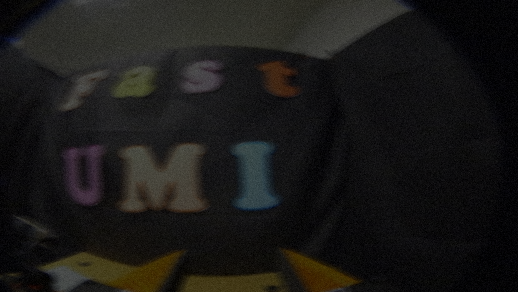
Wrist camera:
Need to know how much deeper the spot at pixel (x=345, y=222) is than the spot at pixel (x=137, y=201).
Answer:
~19.0 centimeters
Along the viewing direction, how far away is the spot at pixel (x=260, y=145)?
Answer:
~78.6 centimeters
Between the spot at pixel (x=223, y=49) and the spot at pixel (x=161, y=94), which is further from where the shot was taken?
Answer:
The spot at pixel (x=223, y=49)
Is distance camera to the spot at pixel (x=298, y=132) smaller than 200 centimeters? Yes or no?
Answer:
Yes
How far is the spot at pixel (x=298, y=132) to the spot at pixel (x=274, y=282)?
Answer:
~75.8 centimeters
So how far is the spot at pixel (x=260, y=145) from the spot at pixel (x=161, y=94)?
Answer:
~54.5 centimeters
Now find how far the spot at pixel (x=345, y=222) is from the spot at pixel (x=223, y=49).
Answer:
~124.7 centimeters
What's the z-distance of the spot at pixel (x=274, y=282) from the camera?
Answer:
~53.4 centimeters
